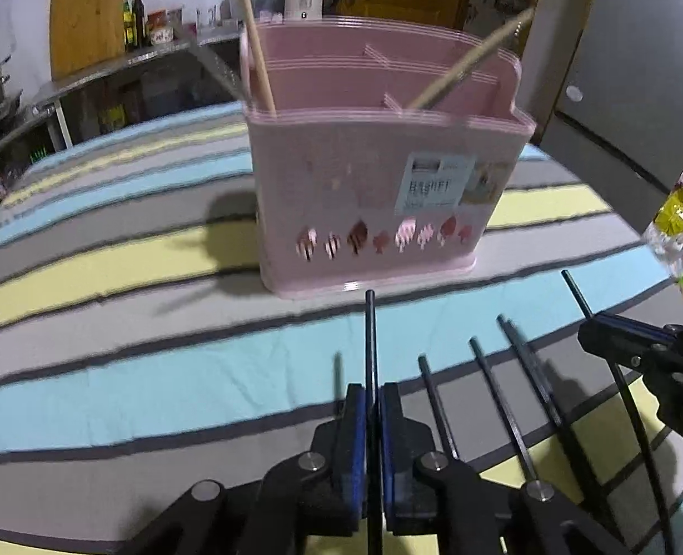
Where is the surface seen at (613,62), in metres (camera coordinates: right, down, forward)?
(0.795, -0.688, 0.630)

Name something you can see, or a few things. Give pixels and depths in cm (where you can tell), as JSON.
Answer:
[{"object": "striped tablecloth", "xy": [125, 379], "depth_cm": 15.4}, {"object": "grey fridge", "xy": [653, 62]}, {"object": "pink utensil basket", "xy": [375, 173], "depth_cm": 15.3}, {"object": "black chopstick", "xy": [371, 335], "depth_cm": 13.7}, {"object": "cutting board", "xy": [86, 18]}]

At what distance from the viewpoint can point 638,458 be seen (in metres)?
0.128

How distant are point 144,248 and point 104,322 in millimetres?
64

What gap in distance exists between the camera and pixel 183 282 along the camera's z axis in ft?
0.657

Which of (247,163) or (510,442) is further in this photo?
(247,163)

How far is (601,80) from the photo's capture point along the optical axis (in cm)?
70.1

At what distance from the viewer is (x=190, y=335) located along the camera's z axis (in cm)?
17.5

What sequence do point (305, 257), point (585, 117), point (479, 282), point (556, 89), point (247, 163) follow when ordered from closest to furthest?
point (305, 257)
point (479, 282)
point (247, 163)
point (585, 117)
point (556, 89)

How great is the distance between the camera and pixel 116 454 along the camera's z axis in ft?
0.418

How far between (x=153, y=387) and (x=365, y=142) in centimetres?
15.8

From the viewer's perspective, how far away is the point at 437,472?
7.0 centimetres

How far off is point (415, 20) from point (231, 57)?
0.925 metres

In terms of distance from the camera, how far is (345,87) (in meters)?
0.157

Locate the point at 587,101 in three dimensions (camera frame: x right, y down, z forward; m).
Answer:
(0.765, -0.591, 0.778)

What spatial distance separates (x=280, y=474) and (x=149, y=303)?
0.522 feet

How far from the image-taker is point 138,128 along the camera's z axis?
1.313ft

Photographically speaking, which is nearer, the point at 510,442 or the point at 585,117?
the point at 510,442
